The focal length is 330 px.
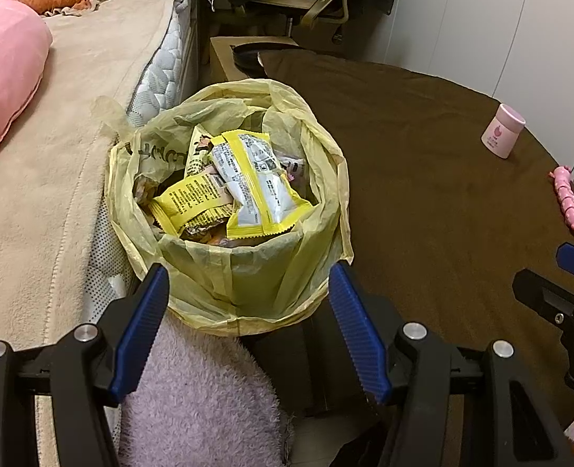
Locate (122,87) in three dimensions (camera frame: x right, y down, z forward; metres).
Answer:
(-0.209, -0.185, 0.345)

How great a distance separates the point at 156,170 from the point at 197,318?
0.511 feet

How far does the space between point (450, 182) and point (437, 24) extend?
3.572 ft

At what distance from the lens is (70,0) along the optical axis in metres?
0.632

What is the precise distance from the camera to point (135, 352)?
0.254 ft

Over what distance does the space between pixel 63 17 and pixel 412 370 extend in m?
1.051

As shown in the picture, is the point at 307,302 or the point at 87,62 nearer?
the point at 307,302

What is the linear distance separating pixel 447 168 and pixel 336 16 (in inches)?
41.35

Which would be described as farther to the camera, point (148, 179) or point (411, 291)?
point (148, 179)

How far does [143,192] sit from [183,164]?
9.9 cm

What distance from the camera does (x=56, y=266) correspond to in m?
0.186

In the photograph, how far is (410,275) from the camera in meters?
0.233

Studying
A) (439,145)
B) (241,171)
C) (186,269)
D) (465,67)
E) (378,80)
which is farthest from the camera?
(465,67)

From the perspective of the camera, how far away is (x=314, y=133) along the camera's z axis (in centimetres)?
31.7

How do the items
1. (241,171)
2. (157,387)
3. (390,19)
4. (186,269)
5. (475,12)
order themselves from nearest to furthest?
(157,387) → (186,269) → (241,171) → (475,12) → (390,19)

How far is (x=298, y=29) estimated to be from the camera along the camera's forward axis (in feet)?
4.156

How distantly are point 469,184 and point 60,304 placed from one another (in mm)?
405

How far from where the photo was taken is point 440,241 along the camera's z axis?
0.261m

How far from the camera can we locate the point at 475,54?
2.751 feet

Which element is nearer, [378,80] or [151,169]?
[151,169]

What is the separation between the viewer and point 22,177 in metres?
0.226

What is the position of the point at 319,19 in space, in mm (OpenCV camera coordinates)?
(147, -803, 1034)

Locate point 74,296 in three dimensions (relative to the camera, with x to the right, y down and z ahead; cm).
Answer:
(-13.8, 4.7, 17.8)
